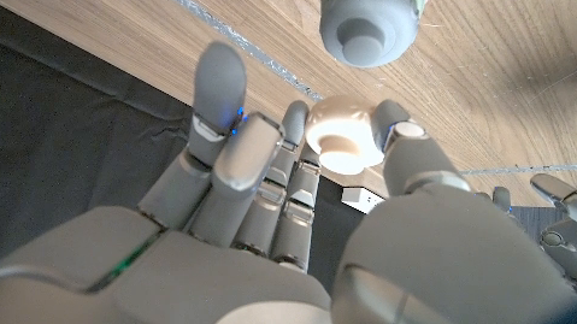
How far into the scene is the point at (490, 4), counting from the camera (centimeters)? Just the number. 24.0
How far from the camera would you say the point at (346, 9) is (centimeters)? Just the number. 16.4
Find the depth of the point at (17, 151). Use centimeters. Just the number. 37.3
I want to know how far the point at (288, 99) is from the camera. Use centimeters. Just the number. 44.3
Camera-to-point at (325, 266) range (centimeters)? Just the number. 77.3
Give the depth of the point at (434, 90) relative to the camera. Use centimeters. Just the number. 34.8
